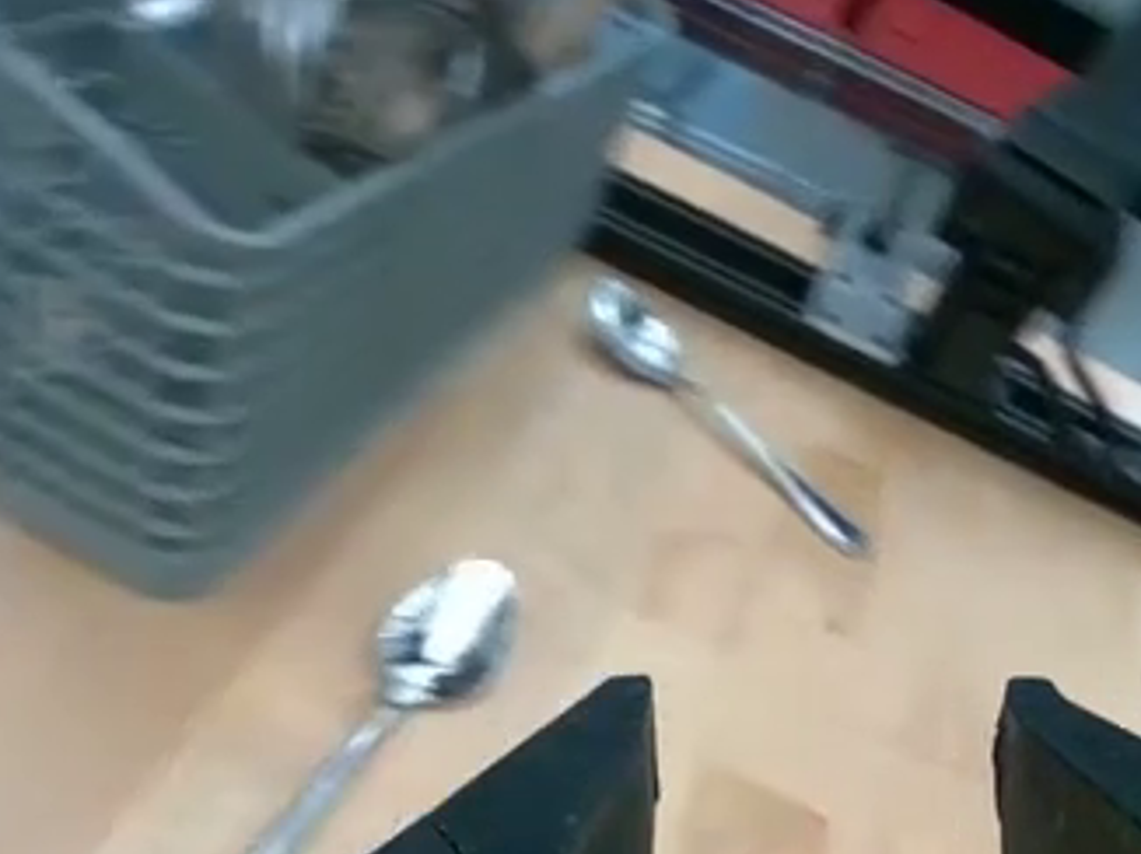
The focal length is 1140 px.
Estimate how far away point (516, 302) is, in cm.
50.2
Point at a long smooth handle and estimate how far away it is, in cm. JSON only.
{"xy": [281, 845], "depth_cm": 30.5}
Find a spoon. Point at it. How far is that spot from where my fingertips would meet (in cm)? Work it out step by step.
Where the fingertips would meet: pixel (842, 728), depth ≈ 11.0 cm
Spoon: pixel (638, 341), depth ≈ 53.8 cm
Ahead = object depth - fingertip depth = 53.8 - 11.0 = 42.8 cm
Right of the fingertips ≈ -5.7 cm
Down from the fingertips ≈ -10.8 cm
Distance = sqrt(ahead^2 + right^2 + down^2) = sqrt(42.8^2 + (-5.7)^2 + (-10.8)^2) = 44.5 cm
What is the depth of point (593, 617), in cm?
41.2
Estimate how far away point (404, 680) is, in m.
0.351
